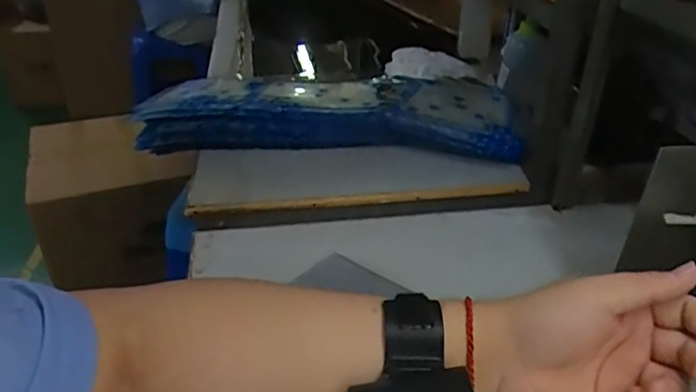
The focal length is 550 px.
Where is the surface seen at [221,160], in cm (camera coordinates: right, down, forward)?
(-15.5, -4.3, 66.6)

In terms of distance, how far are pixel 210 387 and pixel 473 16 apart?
0.850 metres

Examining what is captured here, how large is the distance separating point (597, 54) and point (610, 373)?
29.5 cm

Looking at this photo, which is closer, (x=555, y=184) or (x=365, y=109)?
(x=555, y=184)

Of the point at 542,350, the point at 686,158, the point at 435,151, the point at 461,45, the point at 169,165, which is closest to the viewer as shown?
the point at 542,350

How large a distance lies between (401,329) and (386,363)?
0.022 metres

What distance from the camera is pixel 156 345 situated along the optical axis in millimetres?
320

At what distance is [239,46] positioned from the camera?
1.050m

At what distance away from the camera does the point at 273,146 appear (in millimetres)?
669

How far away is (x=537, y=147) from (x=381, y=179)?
18.7 centimetres

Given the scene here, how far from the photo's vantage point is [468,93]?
2.349 ft

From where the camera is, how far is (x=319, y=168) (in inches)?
27.02

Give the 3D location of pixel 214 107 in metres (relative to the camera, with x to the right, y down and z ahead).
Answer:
(-0.160, -0.107, 0.657)

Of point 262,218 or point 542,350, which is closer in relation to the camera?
point 542,350

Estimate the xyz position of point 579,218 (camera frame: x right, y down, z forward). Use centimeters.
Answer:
(24.3, 2.4, 57.4)

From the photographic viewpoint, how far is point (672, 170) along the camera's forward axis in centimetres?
35.5

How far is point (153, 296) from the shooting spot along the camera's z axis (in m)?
0.343

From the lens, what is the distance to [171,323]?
1.063ft

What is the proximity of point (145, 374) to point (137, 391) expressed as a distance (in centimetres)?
1.1

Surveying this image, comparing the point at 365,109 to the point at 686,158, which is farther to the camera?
the point at 365,109

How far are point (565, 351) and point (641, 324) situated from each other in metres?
0.053

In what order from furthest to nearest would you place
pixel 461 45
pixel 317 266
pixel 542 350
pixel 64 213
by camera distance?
1. pixel 64 213
2. pixel 461 45
3. pixel 317 266
4. pixel 542 350

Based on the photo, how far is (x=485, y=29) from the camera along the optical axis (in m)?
1.000
